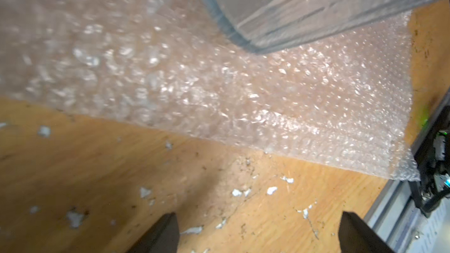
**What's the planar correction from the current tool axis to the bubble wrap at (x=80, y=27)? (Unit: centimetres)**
left: 7.6, then up: 7.3

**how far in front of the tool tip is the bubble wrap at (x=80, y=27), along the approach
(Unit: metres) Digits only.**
0.035

